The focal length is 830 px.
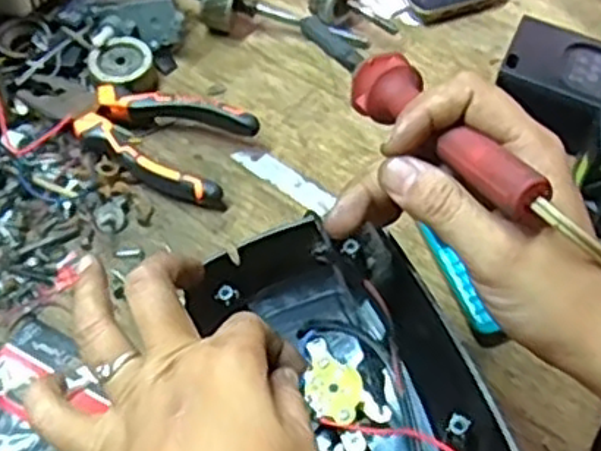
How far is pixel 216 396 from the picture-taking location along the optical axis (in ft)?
1.019

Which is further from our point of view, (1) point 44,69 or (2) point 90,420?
(1) point 44,69

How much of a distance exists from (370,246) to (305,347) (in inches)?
2.31

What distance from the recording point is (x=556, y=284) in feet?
1.017

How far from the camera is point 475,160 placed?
30.8cm

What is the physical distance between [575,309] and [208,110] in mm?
302

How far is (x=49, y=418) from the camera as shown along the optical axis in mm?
328

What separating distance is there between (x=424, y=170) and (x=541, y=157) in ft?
0.146

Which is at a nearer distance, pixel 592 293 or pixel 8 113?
pixel 592 293

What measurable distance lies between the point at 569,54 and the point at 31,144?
355 millimetres

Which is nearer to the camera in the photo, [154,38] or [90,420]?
[90,420]

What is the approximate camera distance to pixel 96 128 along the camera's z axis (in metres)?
0.536

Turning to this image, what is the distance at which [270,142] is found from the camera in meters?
0.560

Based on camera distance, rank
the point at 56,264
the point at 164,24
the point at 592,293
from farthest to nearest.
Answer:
the point at 164,24 → the point at 56,264 → the point at 592,293

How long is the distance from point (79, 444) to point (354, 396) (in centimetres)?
11.4

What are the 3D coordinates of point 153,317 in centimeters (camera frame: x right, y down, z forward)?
(-5.8, 3.6, 34.0)

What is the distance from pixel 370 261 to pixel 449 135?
10.8 centimetres

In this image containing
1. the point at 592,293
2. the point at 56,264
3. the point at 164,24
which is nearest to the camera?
the point at 592,293

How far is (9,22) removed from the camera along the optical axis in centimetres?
60.2

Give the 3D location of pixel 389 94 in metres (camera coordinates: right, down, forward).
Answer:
(0.038, -0.057, 0.353)

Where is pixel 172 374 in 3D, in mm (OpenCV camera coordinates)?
(-49, 56, 328)

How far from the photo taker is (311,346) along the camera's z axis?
387 millimetres

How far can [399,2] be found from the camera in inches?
24.47
